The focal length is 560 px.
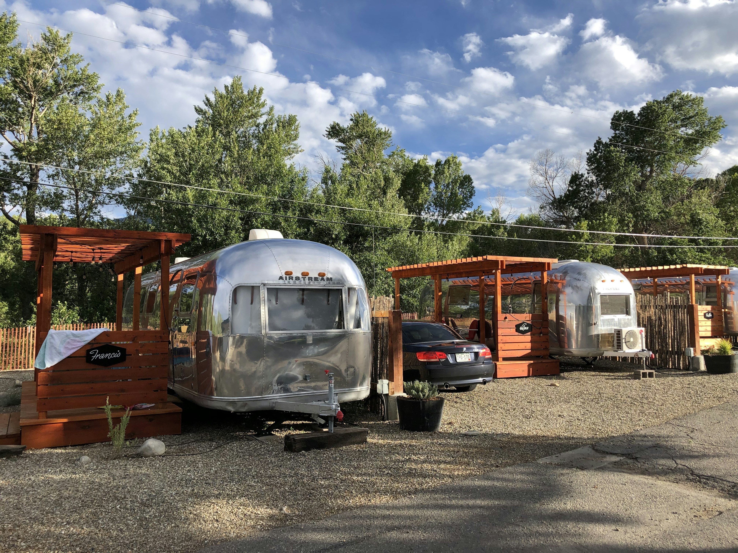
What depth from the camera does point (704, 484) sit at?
552 centimetres

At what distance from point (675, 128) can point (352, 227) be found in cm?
2984

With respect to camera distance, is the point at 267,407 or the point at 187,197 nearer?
the point at 267,407

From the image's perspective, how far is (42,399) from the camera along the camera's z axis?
7152 mm

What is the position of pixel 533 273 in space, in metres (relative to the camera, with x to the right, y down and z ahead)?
(4.80, -0.09, 16.44)

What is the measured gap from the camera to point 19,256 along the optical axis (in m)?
30.7

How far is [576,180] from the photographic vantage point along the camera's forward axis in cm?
4303

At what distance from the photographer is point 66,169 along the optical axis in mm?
23766

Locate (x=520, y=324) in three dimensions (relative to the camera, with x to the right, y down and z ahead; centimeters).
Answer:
(381, 121, 1421)

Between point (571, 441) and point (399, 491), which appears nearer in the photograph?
point (399, 491)

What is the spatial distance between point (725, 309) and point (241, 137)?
28.8 metres

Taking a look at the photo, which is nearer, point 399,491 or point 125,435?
point 399,491

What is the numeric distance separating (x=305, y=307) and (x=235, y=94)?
3220 centimetres

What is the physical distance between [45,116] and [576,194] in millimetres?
34957

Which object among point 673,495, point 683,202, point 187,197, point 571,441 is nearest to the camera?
point 673,495

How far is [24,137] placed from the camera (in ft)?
86.5

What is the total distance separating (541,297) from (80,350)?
11517 mm

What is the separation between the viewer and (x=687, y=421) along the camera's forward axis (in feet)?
27.8

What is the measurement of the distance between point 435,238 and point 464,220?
9371mm

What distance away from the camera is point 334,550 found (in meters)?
3.97

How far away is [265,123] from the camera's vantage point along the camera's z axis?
3725 cm

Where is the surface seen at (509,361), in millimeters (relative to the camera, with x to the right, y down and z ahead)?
(3505, 2120, 14078)

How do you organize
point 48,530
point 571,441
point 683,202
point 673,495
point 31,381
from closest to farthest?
point 48,530, point 673,495, point 571,441, point 31,381, point 683,202
